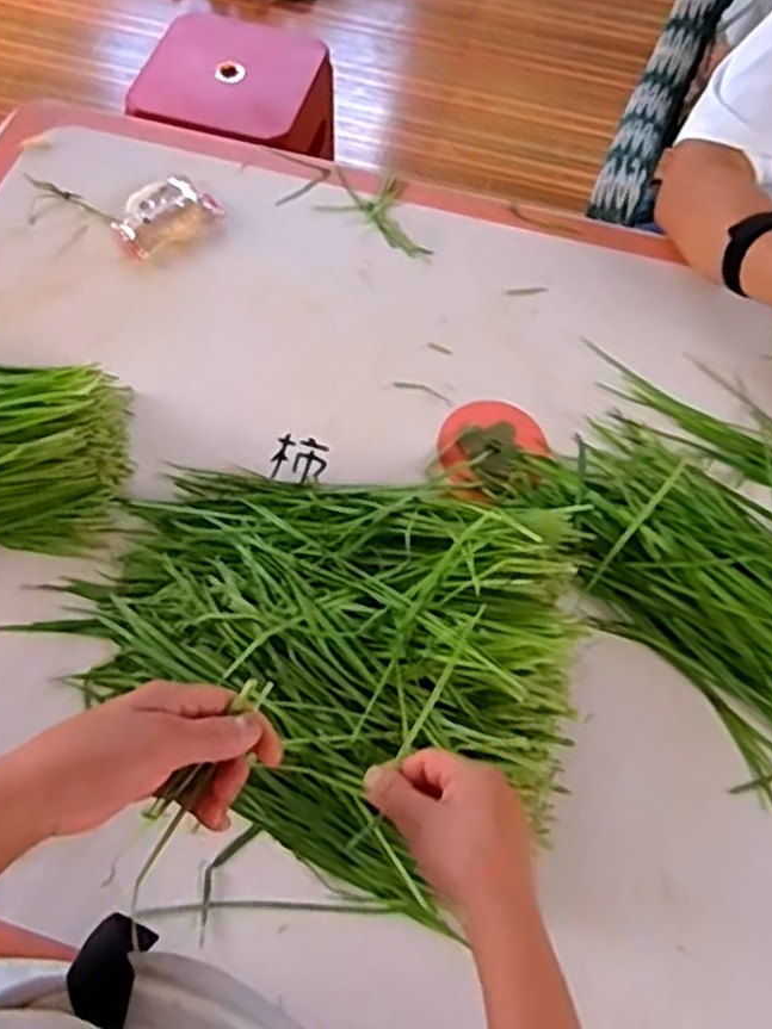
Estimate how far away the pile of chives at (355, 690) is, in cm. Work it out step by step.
Opposite edges: (126, 502), (547, 819)
Actual size ≈ 38.6 cm
Size in pixels = √((547 - 126)² + (819 - 502)²) = 527 px
Focal length ≈ 840 px
Distance from the camera = focal length × actual size / size in pixels = 840 × 38.6 / 527 = 61.5 cm
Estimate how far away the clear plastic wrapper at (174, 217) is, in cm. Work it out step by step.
Opposite edges: (119, 242), (212, 196)
Actual size ≈ 10.5 cm
Size in pixels = √((212 - 119)² + (242 - 196)²) = 104 px
Distance from the camera = focal length × actual size / size in pixels = 840 × 10.5 / 104 = 84.8 cm
